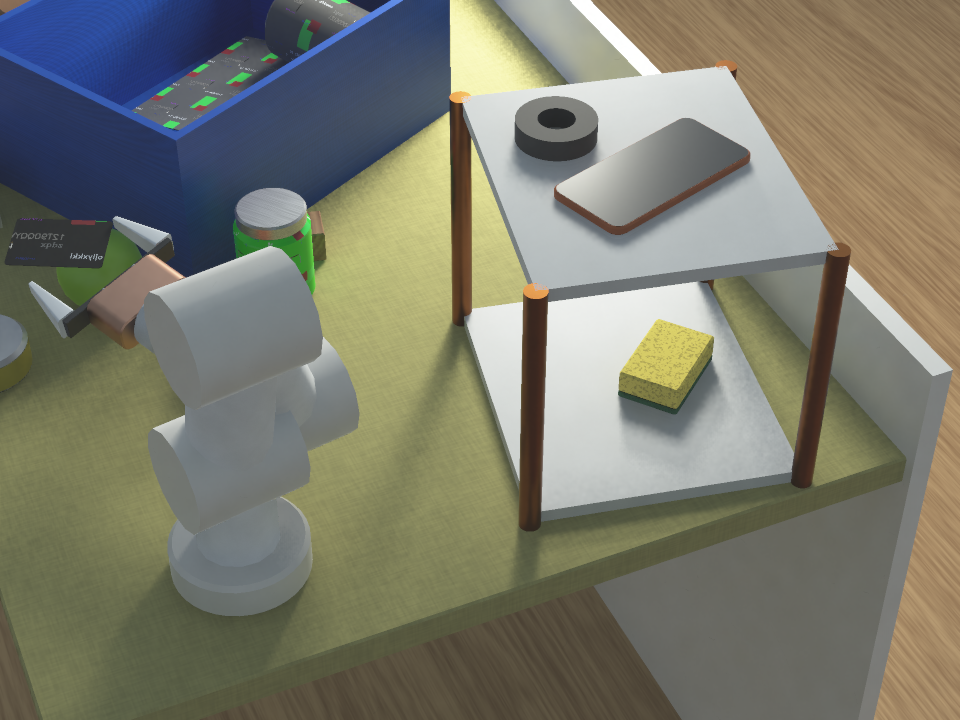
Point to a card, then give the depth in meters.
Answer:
[59,243], 1.573 meters

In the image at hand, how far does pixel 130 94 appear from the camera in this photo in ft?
6.561

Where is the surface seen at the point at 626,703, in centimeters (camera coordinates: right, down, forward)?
(18.4, 43.1, 226.2)

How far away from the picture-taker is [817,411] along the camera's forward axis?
4.877 ft

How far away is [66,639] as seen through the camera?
1416 mm

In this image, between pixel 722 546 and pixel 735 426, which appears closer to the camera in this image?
pixel 735 426

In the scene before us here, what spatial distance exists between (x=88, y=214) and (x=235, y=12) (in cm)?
39.2

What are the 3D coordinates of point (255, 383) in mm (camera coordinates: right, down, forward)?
(-158, 16, 1266)

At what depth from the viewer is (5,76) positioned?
177.1 centimetres

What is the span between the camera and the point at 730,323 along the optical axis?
1.713 metres

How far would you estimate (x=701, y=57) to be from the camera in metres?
3.436

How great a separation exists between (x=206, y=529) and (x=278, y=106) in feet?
1.712

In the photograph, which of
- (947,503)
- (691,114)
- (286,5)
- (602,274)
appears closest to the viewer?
(602,274)

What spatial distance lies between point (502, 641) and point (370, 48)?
0.863 metres

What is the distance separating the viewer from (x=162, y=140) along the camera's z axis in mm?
1658

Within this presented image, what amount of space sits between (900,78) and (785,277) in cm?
182.0

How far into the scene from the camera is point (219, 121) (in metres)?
1.683

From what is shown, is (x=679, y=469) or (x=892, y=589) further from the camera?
(x=892, y=589)
